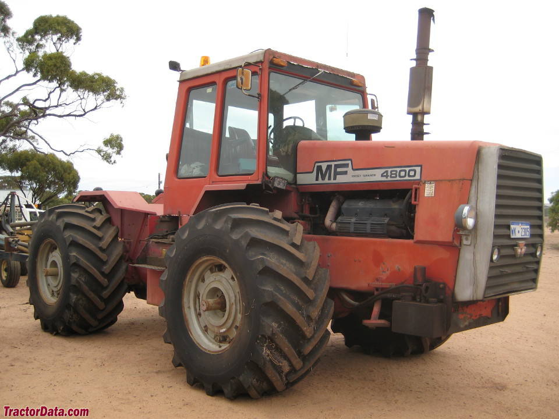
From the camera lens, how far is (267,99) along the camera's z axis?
4941 millimetres

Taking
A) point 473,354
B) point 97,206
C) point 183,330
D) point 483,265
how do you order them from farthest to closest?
point 97,206, point 473,354, point 183,330, point 483,265

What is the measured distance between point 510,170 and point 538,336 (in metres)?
3.70

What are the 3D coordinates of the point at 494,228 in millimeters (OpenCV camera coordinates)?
(1580, 139, 3980)

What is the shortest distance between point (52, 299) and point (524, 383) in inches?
210

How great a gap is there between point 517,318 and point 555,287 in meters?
4.10

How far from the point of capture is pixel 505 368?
5.46m

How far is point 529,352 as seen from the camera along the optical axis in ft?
20.0

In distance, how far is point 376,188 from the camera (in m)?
4.61

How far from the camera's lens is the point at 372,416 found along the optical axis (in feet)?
13.1

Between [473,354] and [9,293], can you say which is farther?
[9,293]

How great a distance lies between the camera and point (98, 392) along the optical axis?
4398mm

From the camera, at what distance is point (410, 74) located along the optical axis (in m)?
6.25

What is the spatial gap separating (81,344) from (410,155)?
4.17m

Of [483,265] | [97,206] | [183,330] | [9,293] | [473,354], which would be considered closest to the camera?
[483,265]

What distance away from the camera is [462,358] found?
575 cm

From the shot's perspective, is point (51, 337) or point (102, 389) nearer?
point (102, 389)

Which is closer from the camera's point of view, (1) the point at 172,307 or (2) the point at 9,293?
(1) the point at 172,307

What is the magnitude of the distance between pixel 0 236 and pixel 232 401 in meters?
8.59

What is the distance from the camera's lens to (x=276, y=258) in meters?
4.04

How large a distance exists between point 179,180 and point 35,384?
2420mm

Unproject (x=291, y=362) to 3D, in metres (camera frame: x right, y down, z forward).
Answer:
(0.09, 1.11, 3.93)

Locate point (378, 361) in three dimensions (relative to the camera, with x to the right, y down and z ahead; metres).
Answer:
(1.03, 1.59, 5.63)
